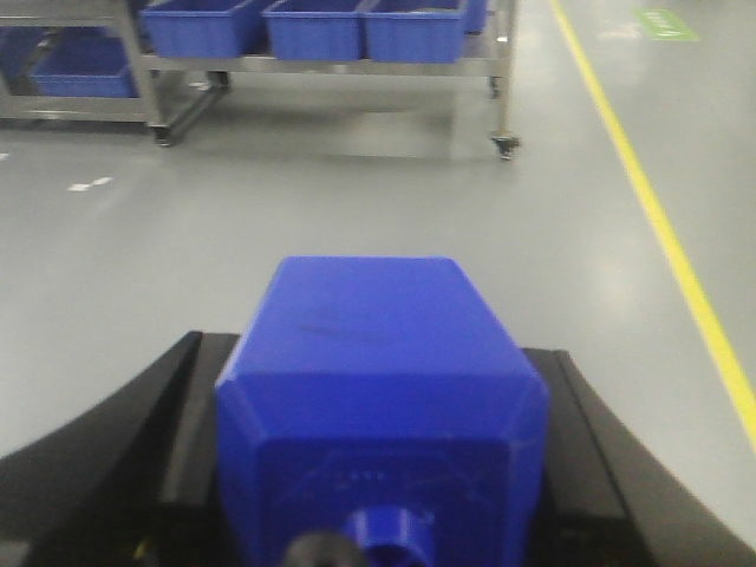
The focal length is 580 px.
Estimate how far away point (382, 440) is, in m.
0.07
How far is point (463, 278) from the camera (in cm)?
11.8
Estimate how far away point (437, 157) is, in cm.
228.2
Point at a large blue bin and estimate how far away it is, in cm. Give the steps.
Position in the image: (382, 406)
Endpoints: (219, 412), (546, 412)
Size in pixels = 546 - 219 = 327 px
Real size ~ 4.4 cm
Depth = focal length * real size / size in pixels = 580 * 4.4 / 327 = 7.8 cm
